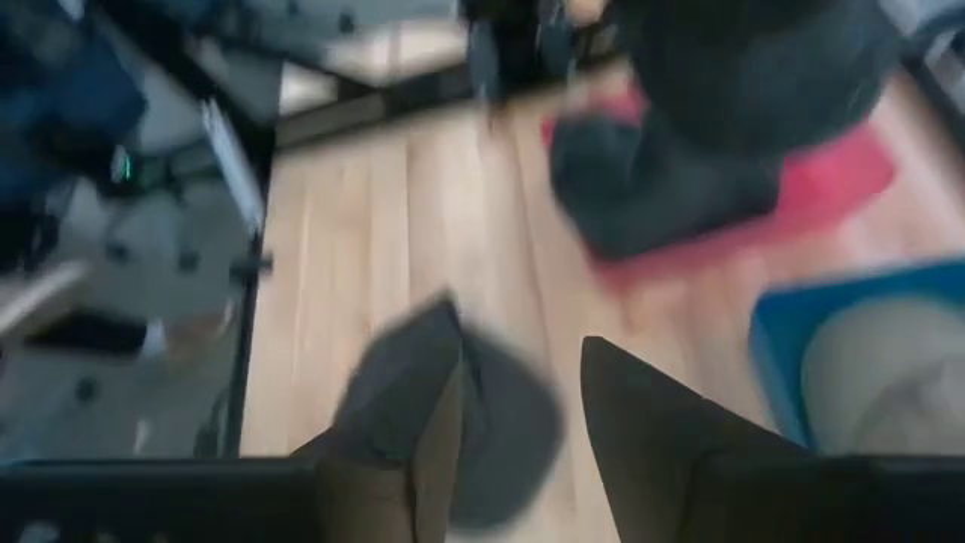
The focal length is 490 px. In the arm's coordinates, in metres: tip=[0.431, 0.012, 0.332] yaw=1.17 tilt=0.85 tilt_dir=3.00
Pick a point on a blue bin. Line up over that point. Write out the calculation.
Blue bin: pixel (792, 309)
Going straight down, the gripper lands at: (606, 473)
Error right in the picture ≈ 0.161 m
Error up in the picture ≈ 0.117 m
Picture right, in the arm's axes = (cos(yaw), sin(yaw)) = (cos(1.17), sin(1.17)) = (0.390, 0.921)
Picture up, in the arm's axes = (-sin(yaw), cos(yaw)) = (-0.921, 0.390)
Move = error right × picture right + error up × picture up = 0.161 × (0.390, 0.921) + 0.117 × (-0.921, 0.390) = (-0.045, 0.194) m
New position = tip + move = (0.431, 0.012) + (-0.045, 0.194) = (0.386, 0.206) m
Length of the move = √((-0.045)² + 0.194²) = 0.199 m
Lined up already (within 0.02 m)? 0.199 ≥ 0.02, so no
